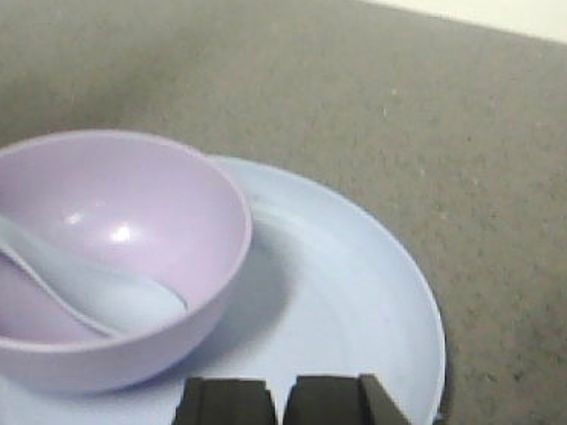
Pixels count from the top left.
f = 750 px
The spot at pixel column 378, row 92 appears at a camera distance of 53.6 cm.
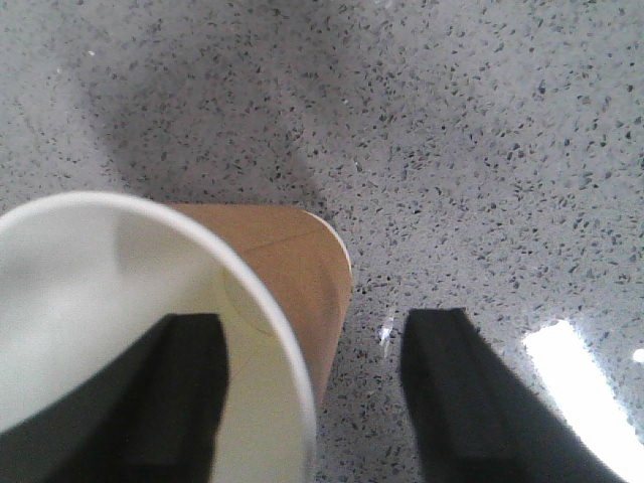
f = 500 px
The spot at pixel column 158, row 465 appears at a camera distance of 6.5 cm.
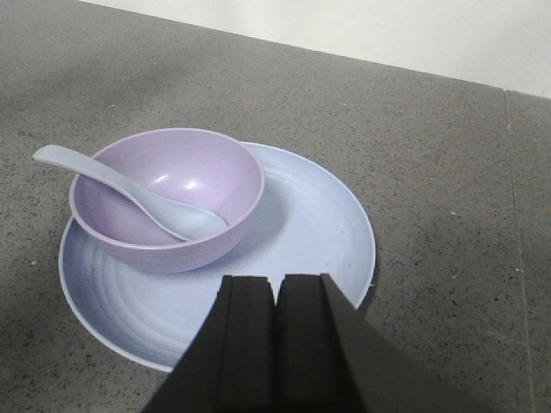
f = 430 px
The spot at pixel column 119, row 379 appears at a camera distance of 25.8 cm.
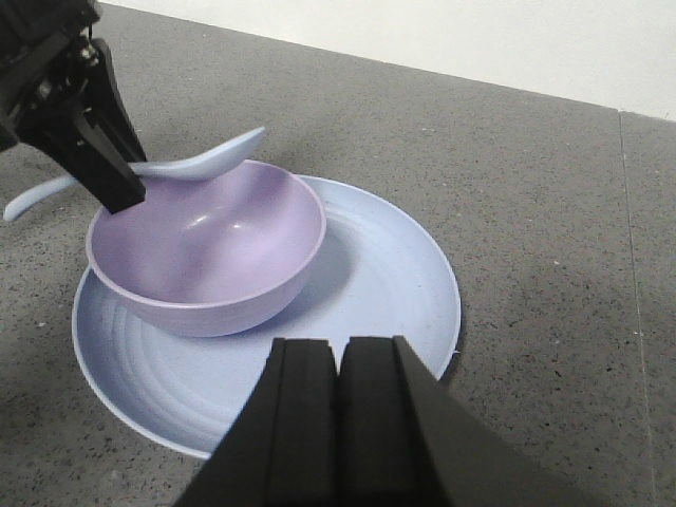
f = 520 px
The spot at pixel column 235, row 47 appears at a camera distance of 66.4 cm.
